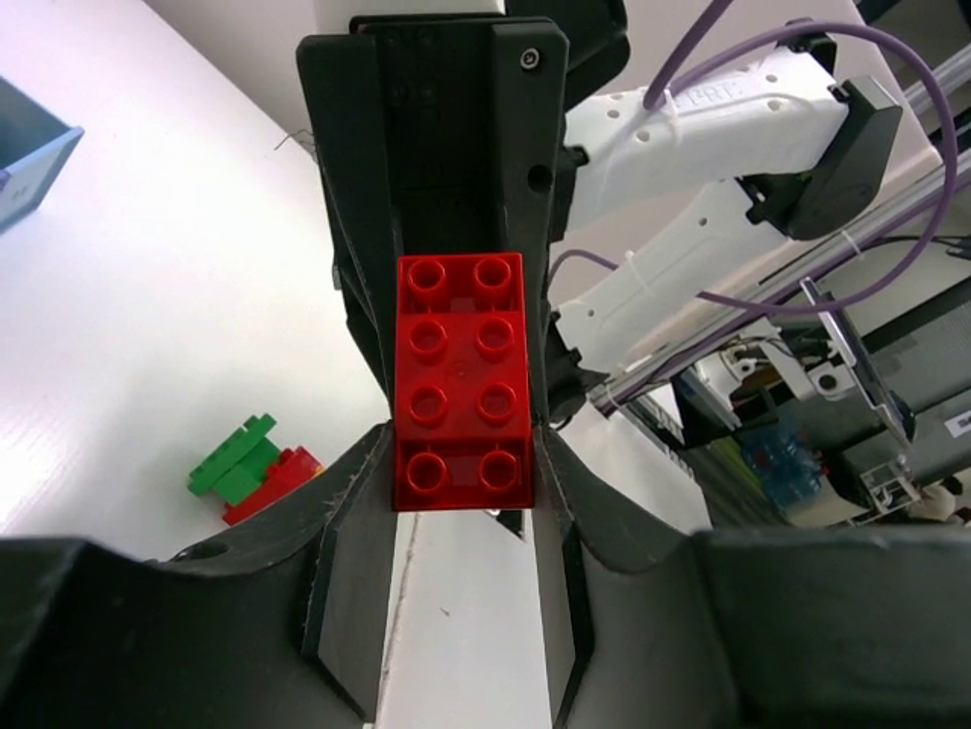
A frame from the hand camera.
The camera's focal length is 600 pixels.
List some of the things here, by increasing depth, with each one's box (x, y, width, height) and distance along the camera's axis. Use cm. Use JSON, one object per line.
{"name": "green toy brick", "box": [188, 415, 88, 80], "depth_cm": 35.0}
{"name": "green toy brick", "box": [212, 439, 69, 67], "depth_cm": 35.8}
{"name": "blue box", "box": [0, 77, 83, 157], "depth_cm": 37.2}

